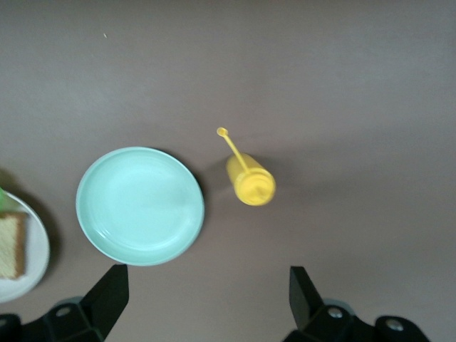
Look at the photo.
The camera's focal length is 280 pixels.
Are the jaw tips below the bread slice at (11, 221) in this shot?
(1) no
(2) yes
2
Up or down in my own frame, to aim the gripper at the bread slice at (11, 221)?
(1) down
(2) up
1
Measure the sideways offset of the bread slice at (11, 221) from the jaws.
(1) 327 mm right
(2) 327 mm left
2
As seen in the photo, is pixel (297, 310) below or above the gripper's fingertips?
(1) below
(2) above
1
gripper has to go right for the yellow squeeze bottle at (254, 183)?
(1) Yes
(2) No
1
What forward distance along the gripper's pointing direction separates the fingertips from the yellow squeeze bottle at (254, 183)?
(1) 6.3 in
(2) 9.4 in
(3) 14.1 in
1
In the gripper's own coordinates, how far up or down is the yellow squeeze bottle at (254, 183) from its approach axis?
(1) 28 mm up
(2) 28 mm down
1
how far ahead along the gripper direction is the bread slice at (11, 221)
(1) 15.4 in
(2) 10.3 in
2
